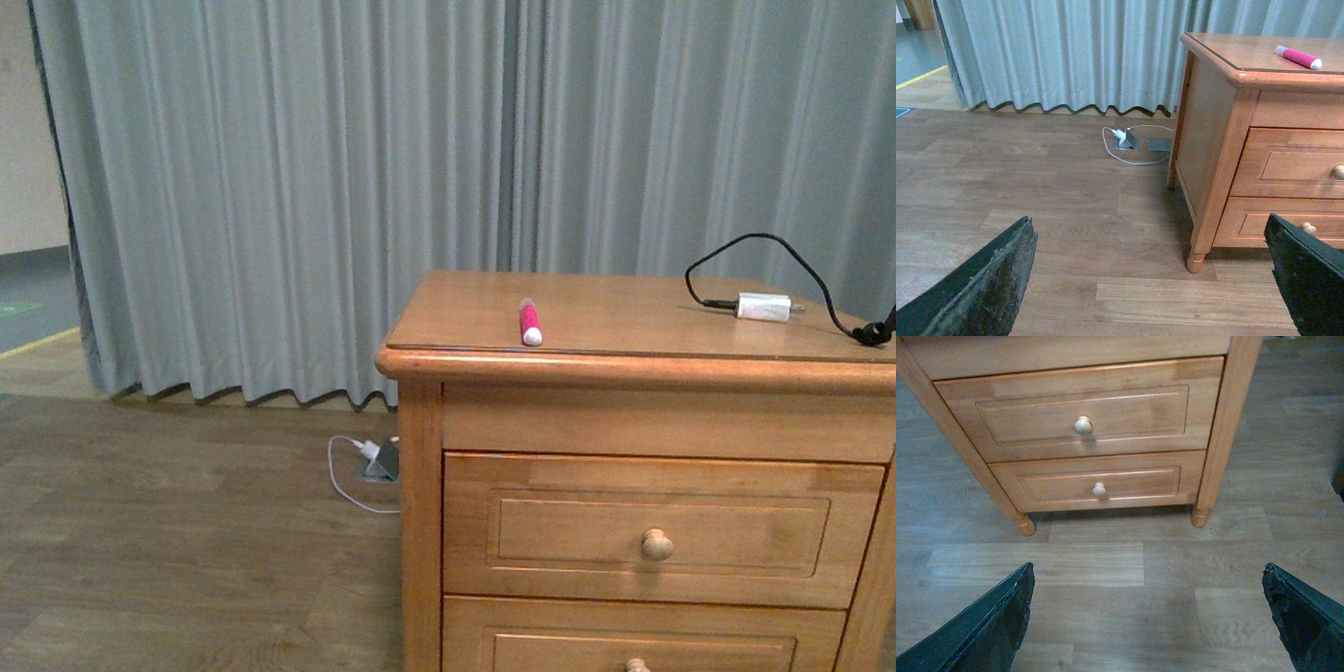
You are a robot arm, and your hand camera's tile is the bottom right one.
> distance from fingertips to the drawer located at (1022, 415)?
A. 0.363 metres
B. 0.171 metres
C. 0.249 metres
A
